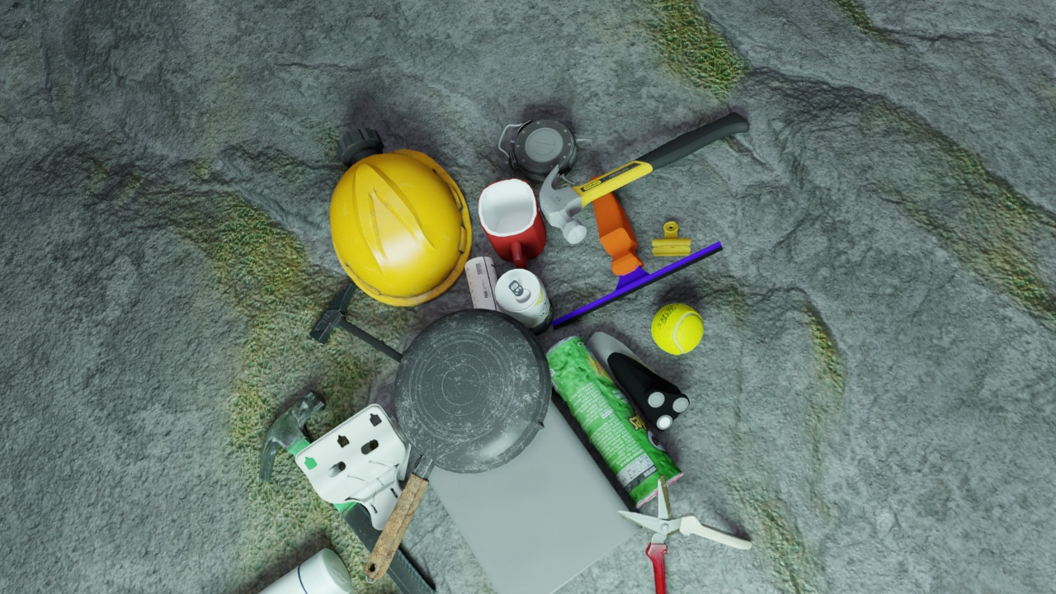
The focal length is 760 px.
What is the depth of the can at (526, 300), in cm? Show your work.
Edges: (495, 284), (551, 321)
True size across the view ≈ 8.8 cm
Size in pixels = sqrt((551 - 495)^2 + (321 - 284)^2) = 67 px
Depth = focal length * true size / size in pixels = 760 * 8.8 / 67 = 99.8 cm
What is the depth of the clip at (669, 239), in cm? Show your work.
Edges: (651, 240), (690, 240)
True size across the view ≈ 5.4 cm
Size in pixels = 690 - 651 = 39 px
Depth = focal length * true size / size in pixels = 760 * 5.4 / 39 = 105.2 cm
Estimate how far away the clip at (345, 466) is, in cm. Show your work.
Edges: (321, 436), (381, 530)
True size across the view ≈ 14.3 cm
Size in pixels = sqrt((381 - 321)^2 + (530 - 436)^2) = 112 px
Depth = focal length * true size / size in pixels = 760 * 14.3 / 112 = 97.0 cm
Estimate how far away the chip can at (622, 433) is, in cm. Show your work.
Edges: (549, 348), (656, 495)
True size across the view ≈ 22.9 cm
Size in pixels = sqrt((656 - 549)^2 + (495 - 348)^2) = 182 px
Depth = focal length * true size / size in pixels = 760 * 22.9 / 182 = 95.6 cm
